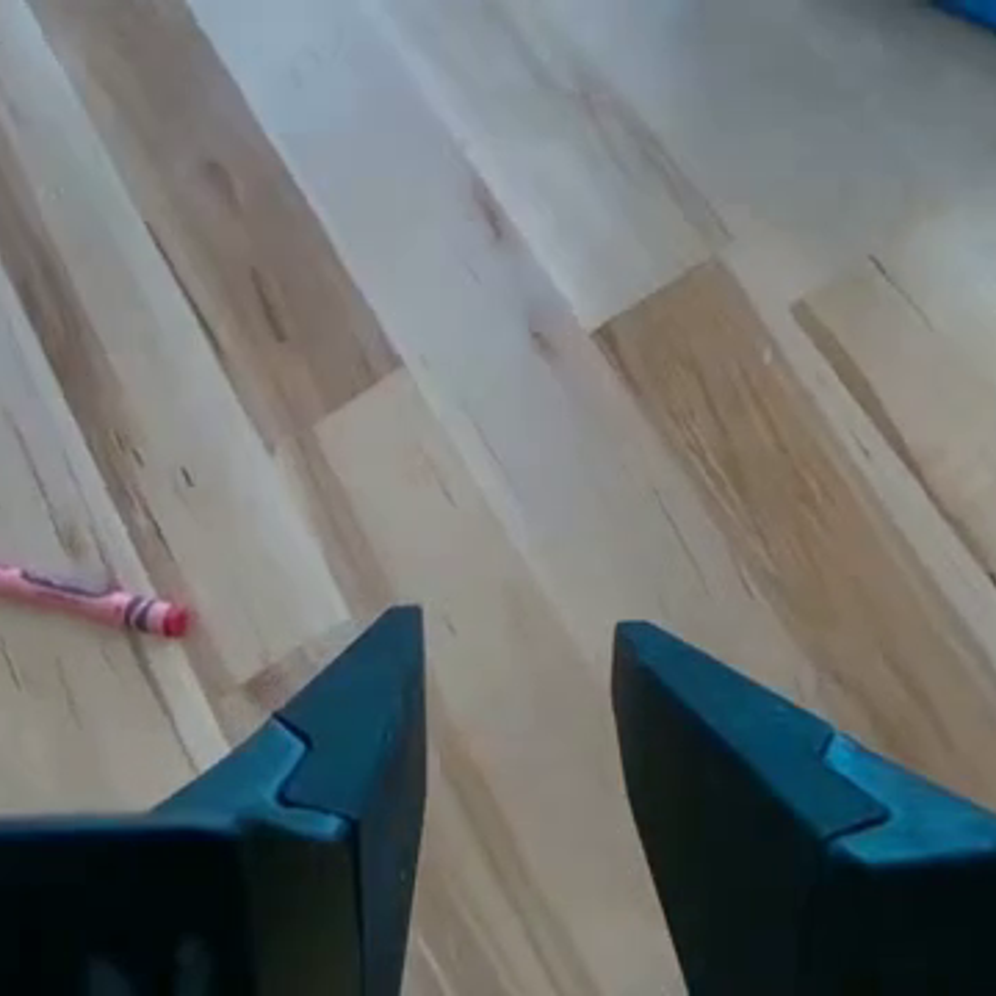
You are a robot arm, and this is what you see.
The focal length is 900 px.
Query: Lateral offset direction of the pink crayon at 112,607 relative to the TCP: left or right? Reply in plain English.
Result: The pink crayon at 112,607? left.
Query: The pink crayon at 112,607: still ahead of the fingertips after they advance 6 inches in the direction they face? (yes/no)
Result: no
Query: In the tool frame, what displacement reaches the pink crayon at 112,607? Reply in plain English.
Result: The gripper should go 3.9 inches left, 2.1 inches down and 4.4 inches forward.
